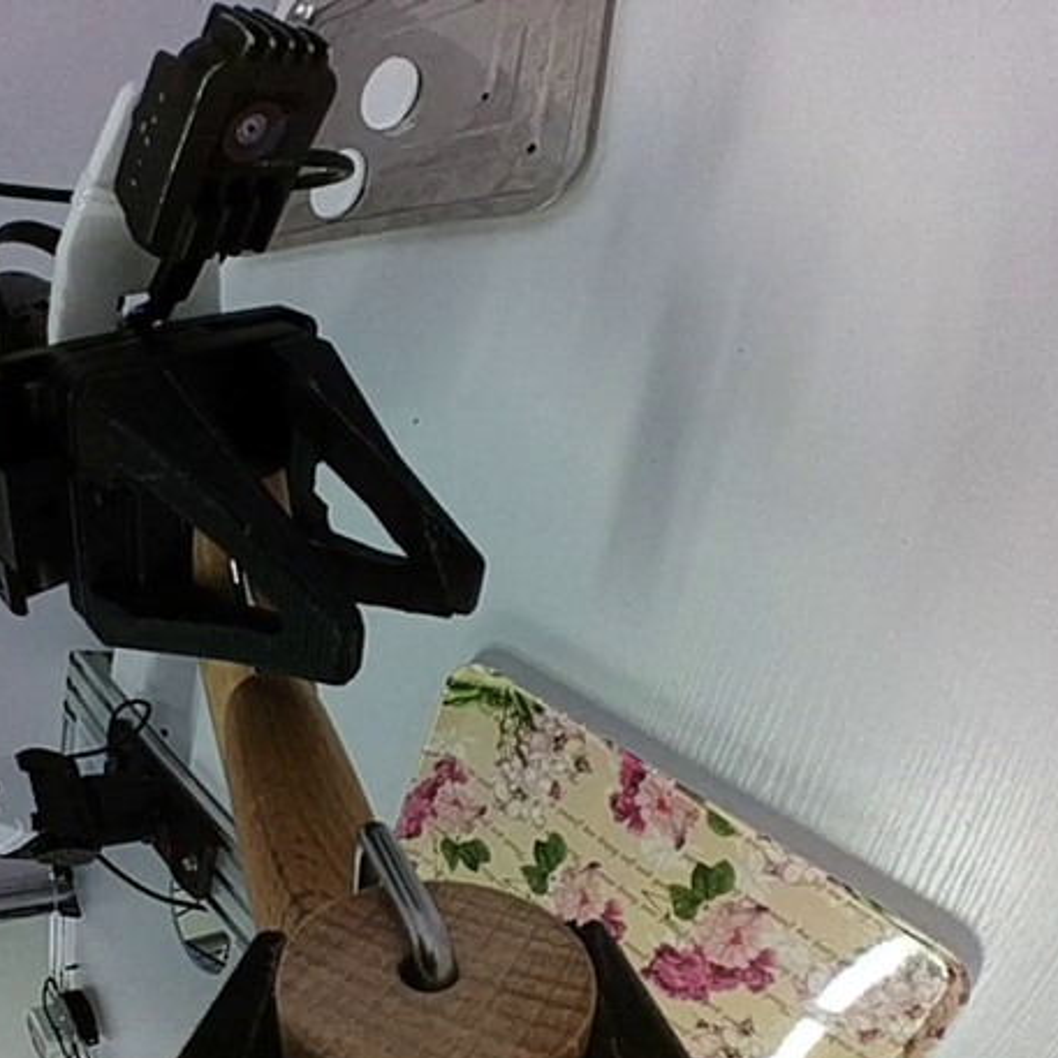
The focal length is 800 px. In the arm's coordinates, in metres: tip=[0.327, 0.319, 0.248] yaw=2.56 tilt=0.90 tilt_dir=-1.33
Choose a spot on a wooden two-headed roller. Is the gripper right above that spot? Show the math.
Wooden two-headed roller: at (498, 1040)
Where the gripper would land: (457, 956)
Offset right in the image ~ 0.026 m
Offset up in the image ~ 0.006 m (measured parallel to the ground, though from here the point appears below the landing spot)
Image right, in the arm's axes = (cos(yaw), sin(yaw)) = (cos(2.56), sin(2.56)) = (-0.836, 0.549)
Image up, in the arm's axes = (-sin(yaw), cos(yaw)) = (-0.549, -0.836)
Move = offset right * image right + offset up * image up = 0.026 * (-0.836, 0.549) + 0.006 * (-0.549, -0.836) = (-0.025, 0.009) m
New position = tip + move = (0.327, 0.319) + (-0.025, 0.009) = (0.302, 0.328) m
Distance to move = sqrt((-0.025)**2 + 0.009**2) = 0.027 m
Lined up (within 0.02 m)? 0.027 >= 0.02, so no
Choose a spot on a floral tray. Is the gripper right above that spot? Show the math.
Floral tray: at (809, 1001)
Where the gripper would land: (457, 956)
Offset right in the image ~ -0.023 m (measured parallel to the ground, though from here the point appears right of the landing spot)
Offset up in the image ~ -0.120 m
Image right, in the arm's axes = (cos(yaw), sin(yaw)) = (cos(2.56), sin(2.56)) = (-0.836, 0.549)
Image up, in the arm's axes = (-sin(yaw), cos(yaw)) = (-0.549, -0.836)
Move = offset right * image right + offset up * image up = -0.023 * (-0.836, 0.549) + (-0.120) * (-0.549, -0.836) = (0.085, 0.088) m
New position = tip + move = (0.327, 0.319) + (0.085, 0.088) = (0.412, 0.407) m
Distance to move = sqrt(0.085**2 + 0.088**2) = 0.122 m
Lined up (within 0.02 m)? 0.122 >= 0.02, so no
